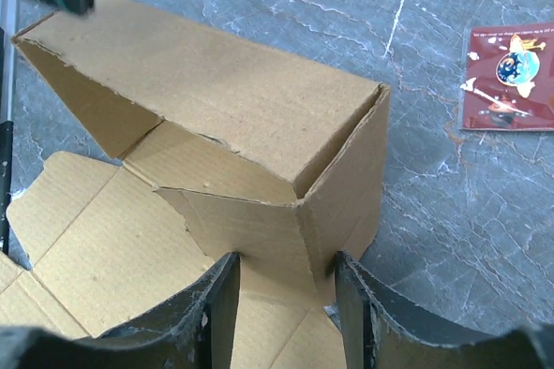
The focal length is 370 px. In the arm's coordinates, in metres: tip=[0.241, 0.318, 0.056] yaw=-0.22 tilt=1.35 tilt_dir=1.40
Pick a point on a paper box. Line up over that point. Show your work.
Paper box: pixel (261, 140)
Spot straight below the gripper: (286, 262)
Offset right in the image ≈ 0.004 m
Offset up in the image ≈ 0.021 m
Image right, in the arm's axes = (cos(yaw), sin(yaw)) = (cos(-0.22), sin(-0.22)) = (0.976, -0.218)
Image up, in the arm's axes = (-sin(yaw), cos(yaw)) = (0.218, 0.976)
Move = offset right · image right + offset up · image up = 0.004 · (0.976, -0.218) + 0.021 · (0.218, 0.976) = (0.008, 0.020) m
Goal = tip + move = (0.241, 0.318) + (0.008, 0.020) = (0.249, 0.338) m
Length of the move = √(0.008² + 0.020²) = 0.022 m
Lined up before moving (within 0.02 m)? 0.022 ≥ 0.02, so no
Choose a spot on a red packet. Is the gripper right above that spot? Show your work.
Red packet: pixel (528, 69)
Spot straight below the gripper: (286, 262)
Offset right in the image ≈ 0.133 m
Offset up in the image ≈ 0.114 m
Image right, in the arm's axes = (cos(yaw), sin(yaw)) = (cos(-0.22), sin(-0.22)) = (0.976, -0.218)
Image up, in the arm's axes = (-sin(yaw), cos(yaw)) = (0.218, 0.976)
Move = offset right · image right + offset up · image up = 0.133 · (0.976, -0.218) + 0.114 · (0.218, 0.976) = (0.155, 0.082) m
Goal = tip + move = (0.241, 0.318) + (0.155, 0.082) = (0.396, 0.400) m
Length of the move = √(0.155² + 0.082²) = 0.175 m
Lined up (within 0.02 m)? 0.175 ≥ 0.02, so no
